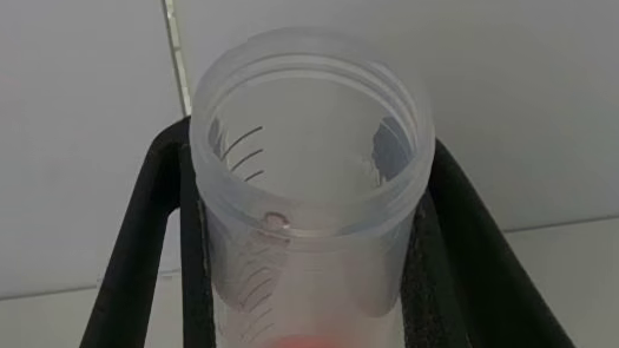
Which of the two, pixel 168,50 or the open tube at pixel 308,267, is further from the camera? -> That would be pixel 168,50.
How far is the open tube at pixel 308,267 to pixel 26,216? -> approx 24.6 centimeters
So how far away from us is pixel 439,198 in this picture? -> About 11.2 centimeters.
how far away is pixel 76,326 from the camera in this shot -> It's about 33.8 centimeters away.
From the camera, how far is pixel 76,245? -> Its depth is about 33.5 centimeters.
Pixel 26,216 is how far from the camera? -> Approximately 31.9 centimeters.
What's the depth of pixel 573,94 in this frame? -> Roughly 32.0 centimeters.
